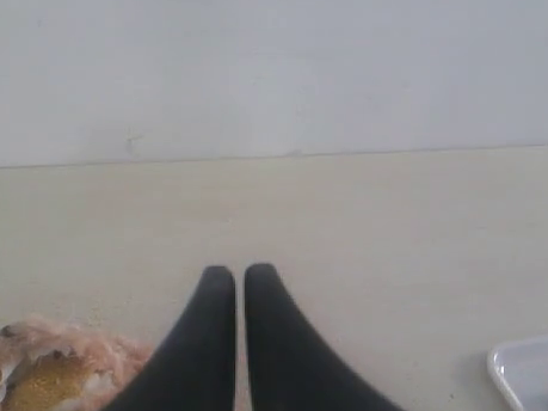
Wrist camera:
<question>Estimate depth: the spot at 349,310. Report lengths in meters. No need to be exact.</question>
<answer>0.58 meters</answer>
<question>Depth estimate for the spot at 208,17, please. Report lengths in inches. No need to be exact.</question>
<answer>23 inches</answer>
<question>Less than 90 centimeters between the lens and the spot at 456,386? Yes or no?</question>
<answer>yes</answer>
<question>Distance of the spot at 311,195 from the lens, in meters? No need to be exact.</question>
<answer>0.70 meters</answer>
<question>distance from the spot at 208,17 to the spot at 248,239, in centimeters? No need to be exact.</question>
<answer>23 centimeters</answer>
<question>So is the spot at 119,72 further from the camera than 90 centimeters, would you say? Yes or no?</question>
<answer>no</answer>
